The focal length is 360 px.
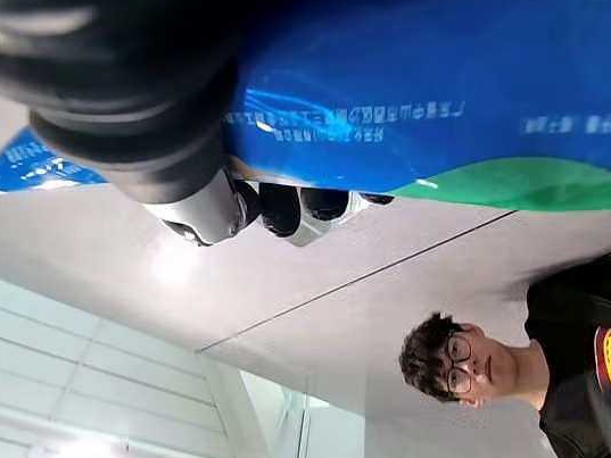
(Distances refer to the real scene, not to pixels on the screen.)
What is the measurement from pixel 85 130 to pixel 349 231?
653 mm

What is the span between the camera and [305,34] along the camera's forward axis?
7.1 cm

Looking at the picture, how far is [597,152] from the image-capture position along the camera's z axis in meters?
0.072

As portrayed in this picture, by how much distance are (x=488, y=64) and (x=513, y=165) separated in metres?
0.022

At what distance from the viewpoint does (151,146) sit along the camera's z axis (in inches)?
2.57

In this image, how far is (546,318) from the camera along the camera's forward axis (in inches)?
26.88

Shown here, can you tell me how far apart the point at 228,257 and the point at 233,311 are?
0.266m

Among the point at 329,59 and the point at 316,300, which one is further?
the point at 316,300

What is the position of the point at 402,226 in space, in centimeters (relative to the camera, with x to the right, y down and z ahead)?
(18.0, -0.3, 68.1)

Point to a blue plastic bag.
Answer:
(459, 105)

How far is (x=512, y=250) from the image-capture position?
0.718 metres

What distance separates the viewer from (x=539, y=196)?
3.17 inches

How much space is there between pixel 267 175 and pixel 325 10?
0.040m

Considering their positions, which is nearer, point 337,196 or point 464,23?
point 464,23

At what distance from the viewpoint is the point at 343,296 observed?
893 mm

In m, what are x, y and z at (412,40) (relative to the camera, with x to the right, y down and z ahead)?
(0.019, -0.034, 0.068)

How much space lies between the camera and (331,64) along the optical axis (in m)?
0.072

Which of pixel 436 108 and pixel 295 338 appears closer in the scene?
pixel 436 108
